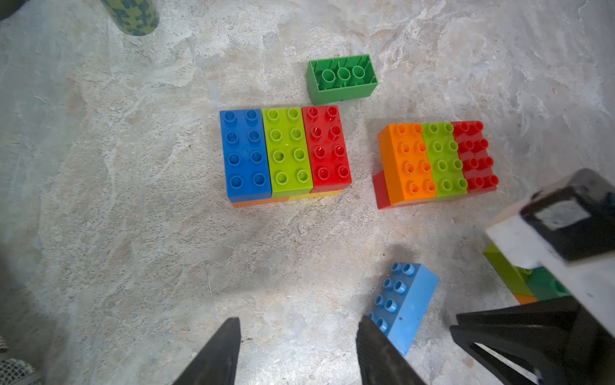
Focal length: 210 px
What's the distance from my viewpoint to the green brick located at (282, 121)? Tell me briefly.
Depth: 16.7 cm.
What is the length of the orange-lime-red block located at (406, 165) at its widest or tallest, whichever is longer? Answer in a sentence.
I'd say 6.2 cm.
